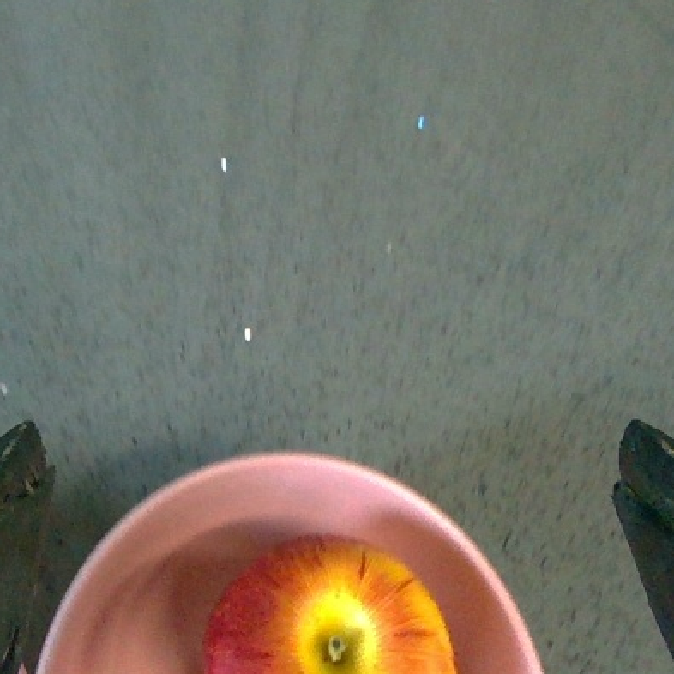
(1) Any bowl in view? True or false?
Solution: true
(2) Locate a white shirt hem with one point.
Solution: not in frame
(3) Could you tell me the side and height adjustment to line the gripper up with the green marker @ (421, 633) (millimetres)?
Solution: not found
